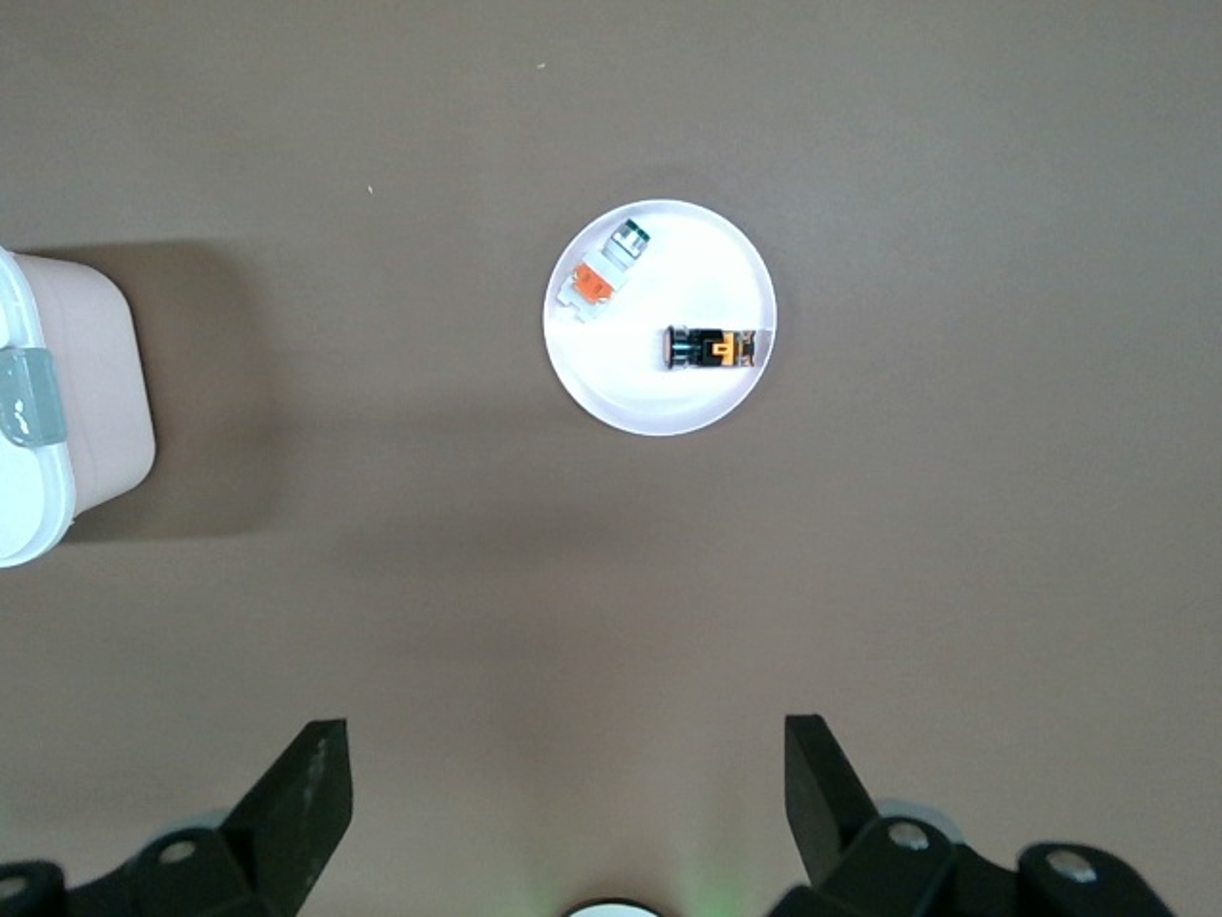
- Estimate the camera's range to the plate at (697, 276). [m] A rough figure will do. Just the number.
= 0.59
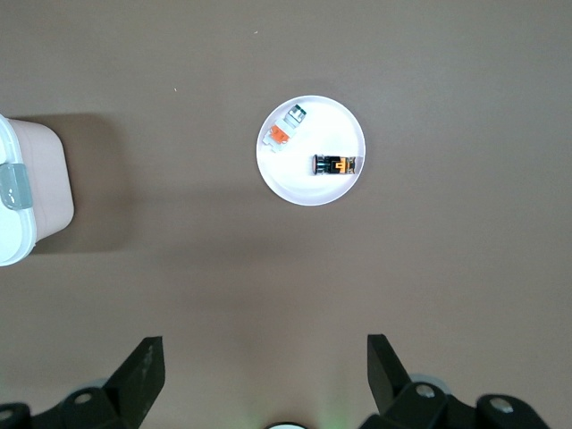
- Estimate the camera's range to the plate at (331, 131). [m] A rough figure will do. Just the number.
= 0.59
